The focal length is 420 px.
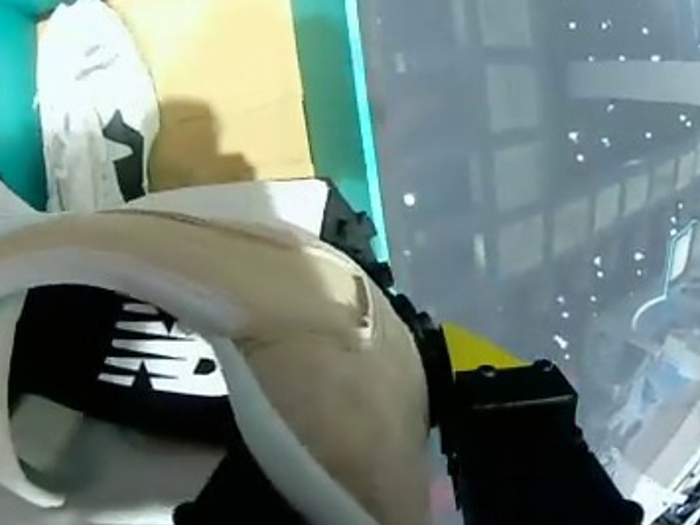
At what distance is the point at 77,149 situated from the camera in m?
0.26

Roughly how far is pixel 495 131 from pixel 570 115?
14.5cm

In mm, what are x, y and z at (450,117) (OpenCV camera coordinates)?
(117, -169, 461)

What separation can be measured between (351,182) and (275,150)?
0.372ft

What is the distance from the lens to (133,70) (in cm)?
29.4

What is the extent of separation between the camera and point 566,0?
44.7 cm

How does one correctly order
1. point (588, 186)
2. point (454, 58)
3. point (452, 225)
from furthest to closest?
1. point (588, 186)
2. point (452, 225)
3. point (454, 58)

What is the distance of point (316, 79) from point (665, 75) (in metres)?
0.68

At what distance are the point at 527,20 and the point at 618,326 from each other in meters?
0.65

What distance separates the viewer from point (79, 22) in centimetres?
25.1

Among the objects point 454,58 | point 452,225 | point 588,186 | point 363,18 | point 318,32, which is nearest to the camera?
point 318,32

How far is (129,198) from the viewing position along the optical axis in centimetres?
30.5

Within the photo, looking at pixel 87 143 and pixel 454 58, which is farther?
pixel 454 58

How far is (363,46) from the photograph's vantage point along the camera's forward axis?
1.289 feet

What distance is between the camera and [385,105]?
0.43 meters

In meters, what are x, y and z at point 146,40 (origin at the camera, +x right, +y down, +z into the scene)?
(-0.201, -0.195, 0.323)

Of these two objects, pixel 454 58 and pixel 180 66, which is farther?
pixel 454 58

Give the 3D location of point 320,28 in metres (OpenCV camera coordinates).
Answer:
(-0.029, -0.186, 0.300)

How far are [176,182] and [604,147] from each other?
0.61 m

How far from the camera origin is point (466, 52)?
1.428 feet

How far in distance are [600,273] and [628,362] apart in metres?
0.36

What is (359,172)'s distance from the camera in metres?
0.31

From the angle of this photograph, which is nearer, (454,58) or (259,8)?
(259,8)
